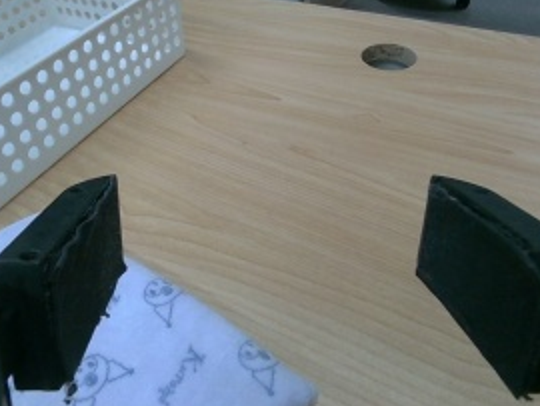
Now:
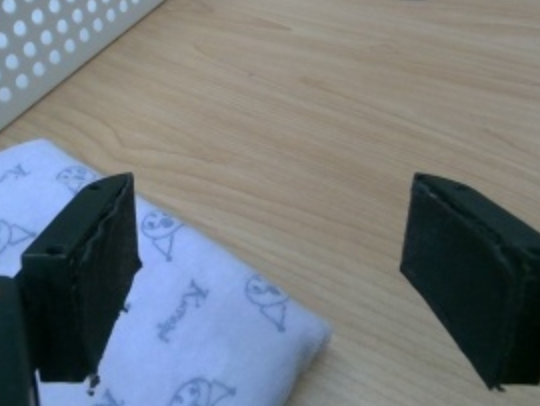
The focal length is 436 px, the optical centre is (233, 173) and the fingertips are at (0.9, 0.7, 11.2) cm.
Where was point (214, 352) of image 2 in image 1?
out of view
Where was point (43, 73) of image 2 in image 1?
[52, 143]
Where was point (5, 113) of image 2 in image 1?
[17, 182]
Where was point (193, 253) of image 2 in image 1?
[191, 318]
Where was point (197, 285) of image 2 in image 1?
[194, 350]
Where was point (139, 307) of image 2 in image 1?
[141, 371]
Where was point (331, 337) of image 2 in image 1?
[317, 398]
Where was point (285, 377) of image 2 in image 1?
out of view
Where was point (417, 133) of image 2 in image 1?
[396, 199]
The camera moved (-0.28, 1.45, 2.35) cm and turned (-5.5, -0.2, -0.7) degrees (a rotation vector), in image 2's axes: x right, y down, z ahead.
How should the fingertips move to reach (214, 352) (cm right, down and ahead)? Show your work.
Same point in image 1: out of view, so can't triangulate
Depth ≈ 15.8 cm
Right of the camera = (x - centre x) * depth / focal length = (214 - 233) * 15.8 / 436 = -0.7 cm
Down from the camera = (y - centre y) * depth / focal length = (352 - 173) * 15.8 / 436 = 6.5 cm
Offset = (right, down, depth) - fingertips = (-0.7, 6.5, 15.8) - (0.9, 0.7, 11.2) = (-1.6, 5.8, 4.6) cm
Is that point where the fingertips would close? no
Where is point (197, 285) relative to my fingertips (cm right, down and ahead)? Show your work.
Same point in image 1: (194, 350)
Lens distortion: small, but the parallax is too slight for a reliable depth
Depth ≈ 17.7 cm
Right of the camera = (x - centre x) * depth / focal length = (197 - 233) * 17.7 / 436 = -1.5 cm
Down from the camera = (y - centre y) * depth / focal length = (285 - 173) * 17.7 / 436 = 4.5 cm
Offset = (right, down, depth) - fingertips = (-1.5, 4.5, 17.7) - (0.9, 0.7, 11.2) = (-2.4, 3.8, 6.5) cm
Is that point where the fingertips would close? no
